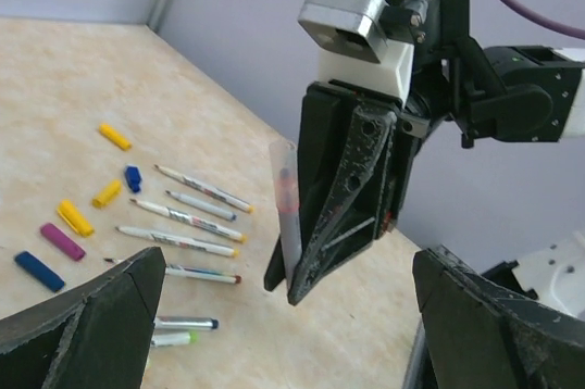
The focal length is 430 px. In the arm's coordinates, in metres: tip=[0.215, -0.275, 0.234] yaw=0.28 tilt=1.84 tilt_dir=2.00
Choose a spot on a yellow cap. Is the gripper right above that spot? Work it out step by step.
Yellow cap: at (67, 211)
Going straight down, the gripper lands: below the picture
Offset right in the picture: about -0.128 m
Offset up in the picture: about 0.203 m
Picture right, in the arm's axes = (cos(yaw), sin(yaw)) = (cos(0.28), sin(0.28)) = (0.961, 0.276)
Picture up, in the arm's axes = (-sin(yaw), cos(yaw)) = (-0.276, 0.961)
Move = offset right * picture right + offset up * picture up = -0.128 * (0.961, 0.276) + 0.203 * (-0.276, 0.961) = (-0.179, 0.160) m
Goal = tip + move = (0.215, -0.275) + (-0.179, 0.160) = (0.036, -0.115) m
Length of the move = sqrt((-0.179)^2 + 0.160^2) = 0.240 m
Lined up (within 0.02 m)? 0.240 >= 0.02, so no
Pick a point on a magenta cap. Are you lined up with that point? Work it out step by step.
Magenta cap: at (55, 236)
Going straight down, the gripper lands: below the picture
Offset right in the picture: about -0.123 m
Offset up in the picture: about 0.171 m
Picture right, in the arm's axes = (cos(yaw), sin(yaw)) = (cos(0.28), sin(0.28)) = (0.961, 0.276)
Picture up, in the arm's axes = (-sin(yaw), cos(yaw)) = (-0.276, 0.961)
Move = offset right * picture right + offset up * picture up = -0.123 * (0.961, 0.276) + 0.171 * (-0.276, 0.961) = (-0.165, 0.130) m
Goal = tip + move = (0.215, -0.275) + (-0.165, 0.130) = (0.050, -0.145) m
Length of the move = sqrt((-0.165)^2 + 0.130^2) = 0.210 m
Lined up (within 0.02 m)? 0.210 >= 0.02, so no
